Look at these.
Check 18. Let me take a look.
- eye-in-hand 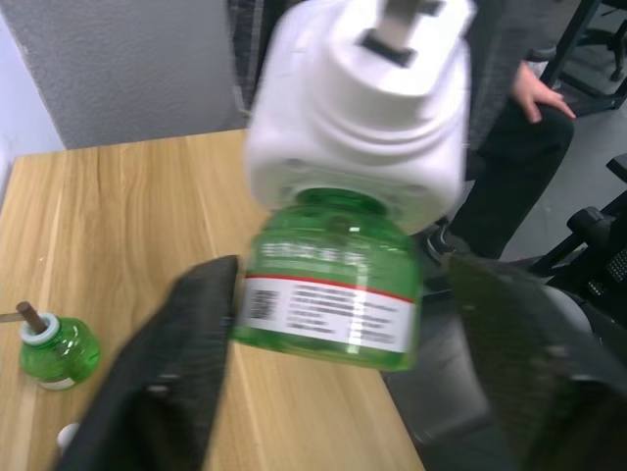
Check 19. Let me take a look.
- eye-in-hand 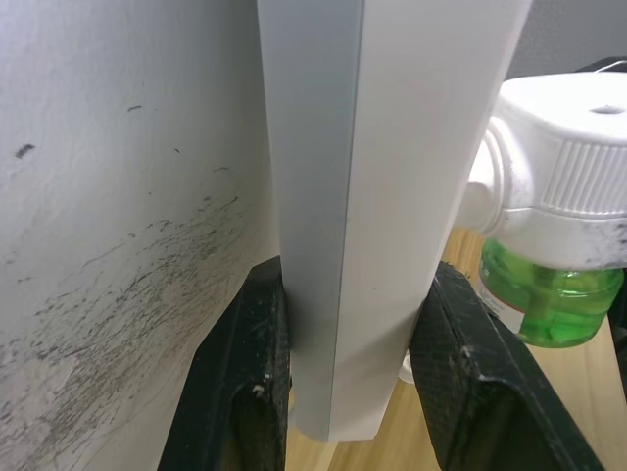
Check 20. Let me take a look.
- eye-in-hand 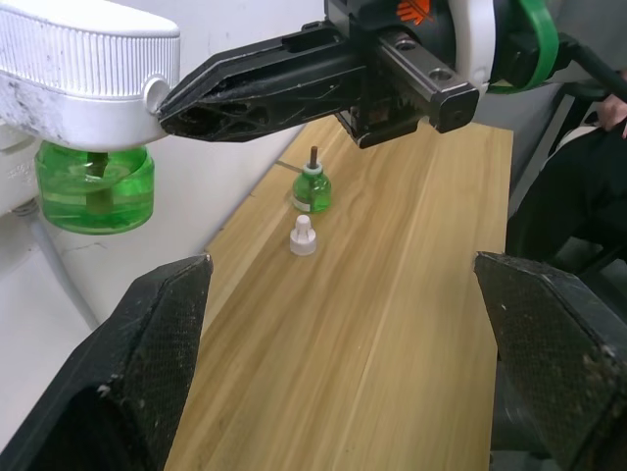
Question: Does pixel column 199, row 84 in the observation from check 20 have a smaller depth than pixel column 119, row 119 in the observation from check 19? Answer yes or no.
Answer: No

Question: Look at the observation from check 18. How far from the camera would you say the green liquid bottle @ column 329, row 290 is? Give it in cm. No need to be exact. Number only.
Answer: 7

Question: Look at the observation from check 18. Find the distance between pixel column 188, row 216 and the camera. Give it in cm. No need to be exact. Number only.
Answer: 39

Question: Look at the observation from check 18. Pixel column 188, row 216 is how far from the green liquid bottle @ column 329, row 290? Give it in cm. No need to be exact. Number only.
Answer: 34

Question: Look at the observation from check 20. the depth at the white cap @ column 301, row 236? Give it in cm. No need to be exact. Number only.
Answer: 38

